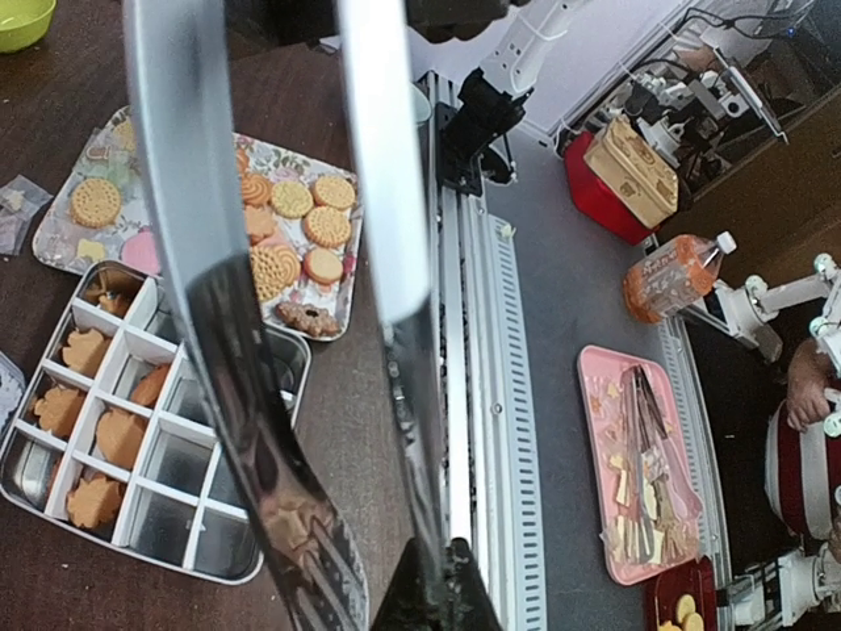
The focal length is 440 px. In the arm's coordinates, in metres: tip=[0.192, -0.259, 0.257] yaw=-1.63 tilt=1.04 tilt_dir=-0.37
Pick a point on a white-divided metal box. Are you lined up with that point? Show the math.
White-divided metal box: pixel (185, 460)
Where the gripper would land if it went straight down: (275, 554)
Error right in the image ~ -0.075 m
Error up in the image ~ 0.056 m
Image right, in the arm's axes = (cos(yaw), sin(yaw)) = (cos(-1.63), sin(-1.63)) = (-0.059, -0.998)
Image up, in the arm's axes = (-sin(yaw), cos(yaw)) = (0.998, -0.059)
Move = error right * image right + error up * image up = -0.075 * (-0.059, -0.998) + 0.056 * (0.998, -0.059) = (0.060, 0.072) m
Target = tip + move = (0.192, -0.259) + (0.060, 0.072) = (0.252, -0.187) m
Length of the move = sqrt(0.060**2 + 0.072**2) = 0.094 m
Lined up (within 0.02 m)? 0.094 >= 0.02, so no
